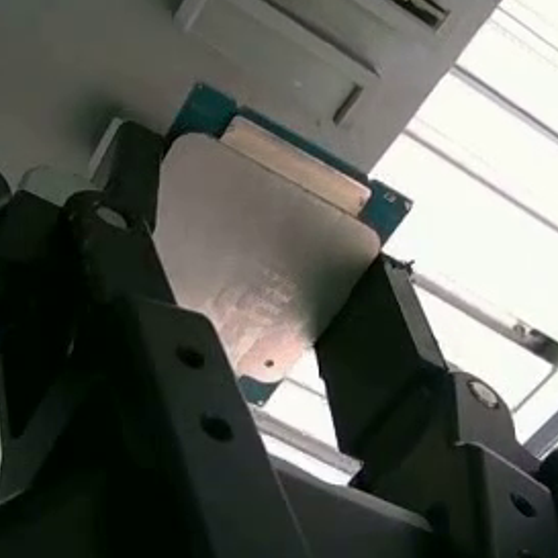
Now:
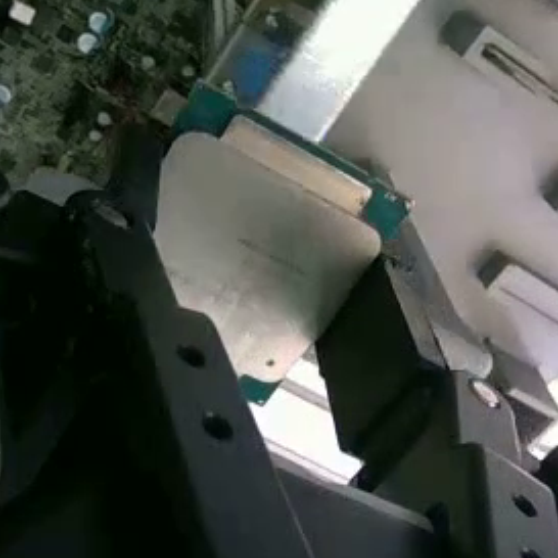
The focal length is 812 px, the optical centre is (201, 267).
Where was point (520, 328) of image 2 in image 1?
hidden
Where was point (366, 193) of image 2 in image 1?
moved
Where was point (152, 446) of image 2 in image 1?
on the gripper
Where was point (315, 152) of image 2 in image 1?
moved
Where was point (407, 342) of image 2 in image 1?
on the gripper
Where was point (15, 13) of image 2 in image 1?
out of view
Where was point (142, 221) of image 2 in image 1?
on the gripper
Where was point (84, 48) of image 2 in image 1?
out of view
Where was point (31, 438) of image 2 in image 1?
on the gripper
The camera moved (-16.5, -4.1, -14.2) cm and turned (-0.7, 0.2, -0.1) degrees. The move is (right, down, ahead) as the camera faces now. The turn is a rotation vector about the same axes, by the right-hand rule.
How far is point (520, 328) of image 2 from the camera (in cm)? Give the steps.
In image 1: hidden, so can't triangulate
Depth ≈ 39.6 cm
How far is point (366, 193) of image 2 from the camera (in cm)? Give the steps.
In image 1: it moved, so can't triangulate
Depth ≈ 14.1 cm
